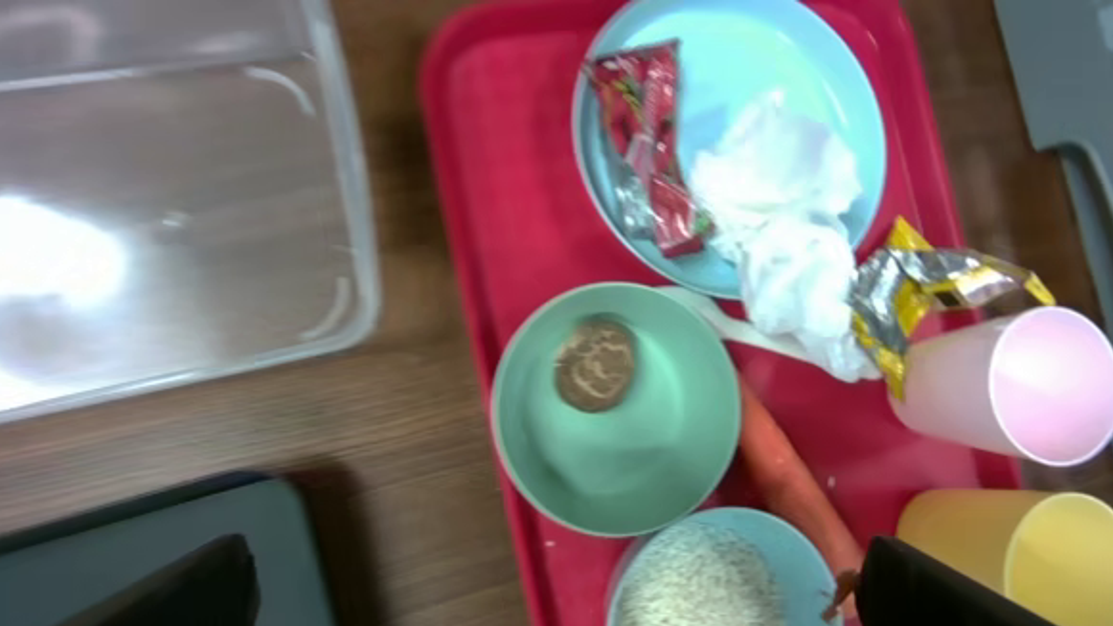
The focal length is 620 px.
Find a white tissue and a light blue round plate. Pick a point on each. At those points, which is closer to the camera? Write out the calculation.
White tissue: at (776, 184), depth: about 31.2 cm
Light blue round plate: at (759, 46), depth: about 36.6 cm
Compare the depths: 31.2 < 36.6
Closer: white tissue
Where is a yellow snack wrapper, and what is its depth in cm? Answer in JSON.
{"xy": [916, 278], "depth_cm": 33.3}
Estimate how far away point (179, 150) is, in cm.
31.4
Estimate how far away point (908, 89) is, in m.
0.38
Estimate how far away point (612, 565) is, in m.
0.33
